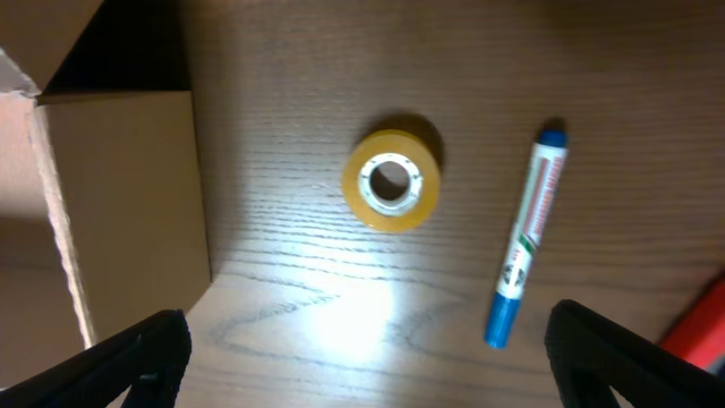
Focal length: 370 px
> How far is the blue marker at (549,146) displaced vertically from the end effector's aim, in the end effector frame? Tell me briefly.
0.019 m up in the tool frame.
> Gripper pointing at the yellow tape roll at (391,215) with under 0.05 m of offset from its axis? Answer yes or no.
Yes.
> How far does the hand have to reach forward to get level with the yellow tape roll? Tell me briefly.
Around 0.114 m to go.
> Tell me the sideways offset of the blue marker relative to the end effector. Tell me briefly.
0.098 m right or so.
> What forward advance puts the fingertips level with the blue marker? Tell me briefly.
That'd be 0.113 m.
